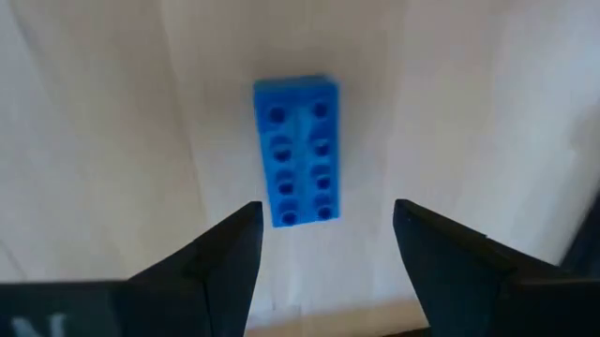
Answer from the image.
Tell me how much farther the gripper must advance to line up with the blue block.
=> about 31 millimetres
does the gripper need to shift left to line up with the blue block
Yes or no?
=> yes
How far vertically does the blue block sit from the gripper's forward line, in the gripper's own frame?
=> 15 millimetres up
